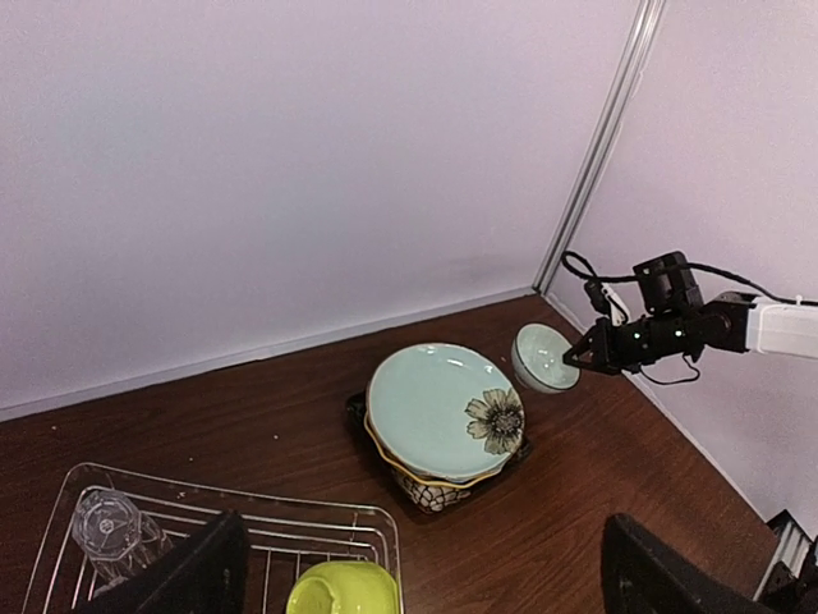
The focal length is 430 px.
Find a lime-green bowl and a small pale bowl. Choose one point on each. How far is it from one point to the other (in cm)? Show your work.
Lime-green bowl: pixel (336, 587), depth ≈ 29.1 cm
Small pale bowl: pixel (538, 348), depth ≈ 62.1 cm
Offset across the image ≈ 29.4 cm
Depth offset = 62.1 - 29.1 = 33.0 cm
Distance = √(offset across the image² + depth offset²) = √(29.4² + 33.0²) = 44.2 cm
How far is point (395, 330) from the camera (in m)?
0.709
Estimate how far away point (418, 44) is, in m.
0.453
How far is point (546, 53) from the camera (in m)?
0.553
